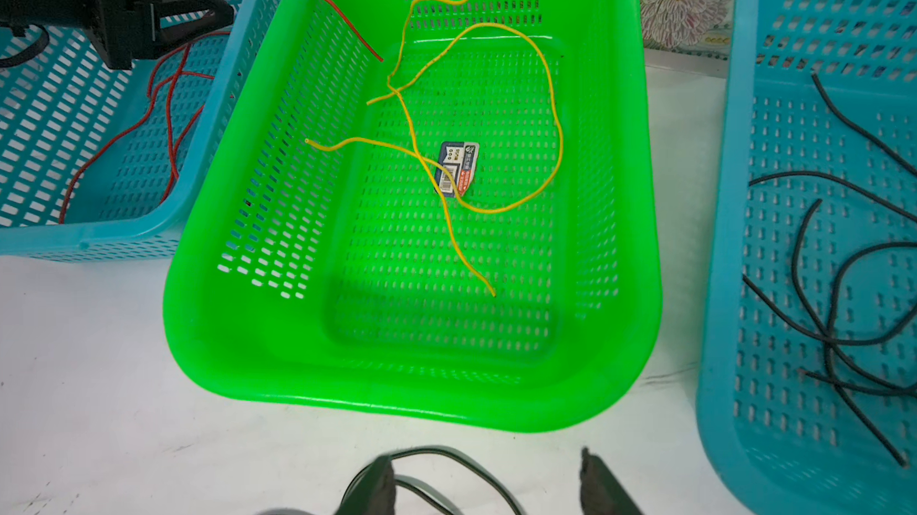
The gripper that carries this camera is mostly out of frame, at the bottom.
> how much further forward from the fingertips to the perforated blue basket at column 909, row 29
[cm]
25.8 cm
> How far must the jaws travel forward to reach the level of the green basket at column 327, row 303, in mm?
186 mm
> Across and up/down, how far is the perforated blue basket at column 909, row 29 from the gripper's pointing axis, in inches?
12.2 in to the right, 4.5 in up
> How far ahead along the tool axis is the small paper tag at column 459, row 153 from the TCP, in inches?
10.7 in
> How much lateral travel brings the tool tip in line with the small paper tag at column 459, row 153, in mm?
26 mm to the left
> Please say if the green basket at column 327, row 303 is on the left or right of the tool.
Left
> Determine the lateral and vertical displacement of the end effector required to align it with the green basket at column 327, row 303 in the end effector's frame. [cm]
12.7 cm to the left, 6.2 cm down
